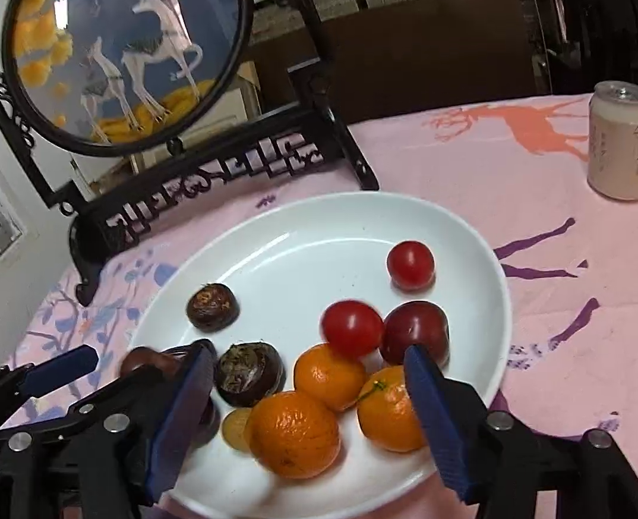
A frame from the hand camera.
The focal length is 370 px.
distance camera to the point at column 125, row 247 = 0.446 m
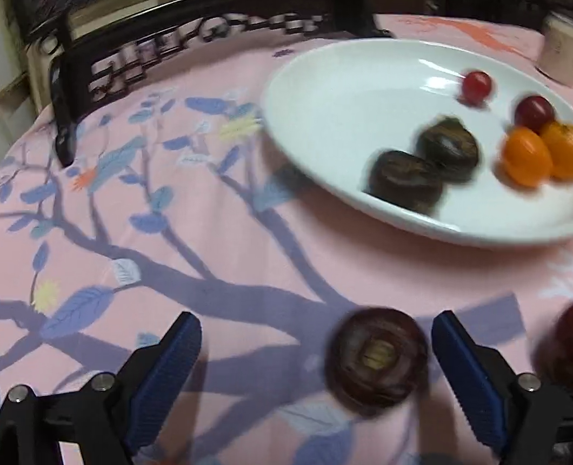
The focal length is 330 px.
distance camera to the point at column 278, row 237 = 0.172 m
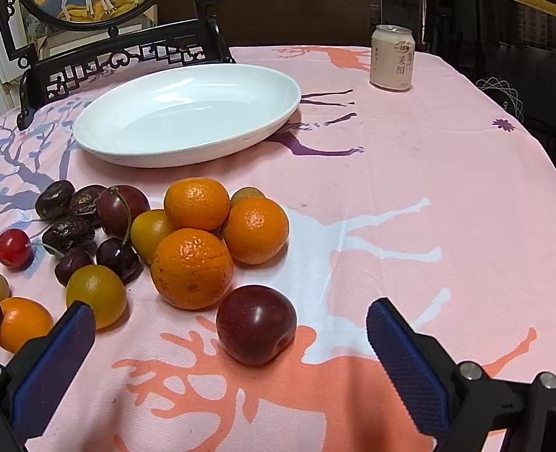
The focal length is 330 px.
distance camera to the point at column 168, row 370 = 0.149 m
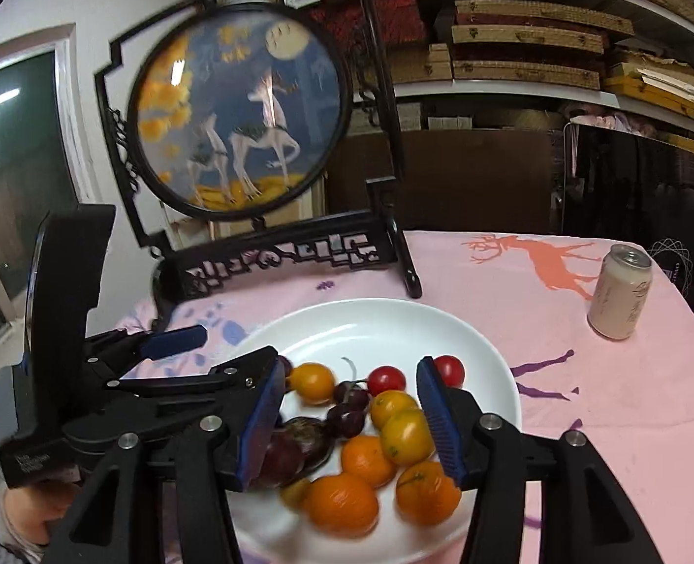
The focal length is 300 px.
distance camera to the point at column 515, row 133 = 0.781 m
